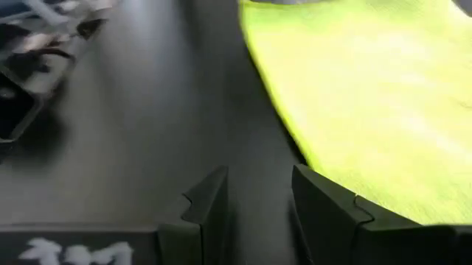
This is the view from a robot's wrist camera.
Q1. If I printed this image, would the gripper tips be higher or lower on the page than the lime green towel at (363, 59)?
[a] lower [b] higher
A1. [a] lower

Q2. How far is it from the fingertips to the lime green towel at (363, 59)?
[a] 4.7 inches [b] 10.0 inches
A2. [a] 4.7 inches

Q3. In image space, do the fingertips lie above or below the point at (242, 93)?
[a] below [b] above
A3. [a] below

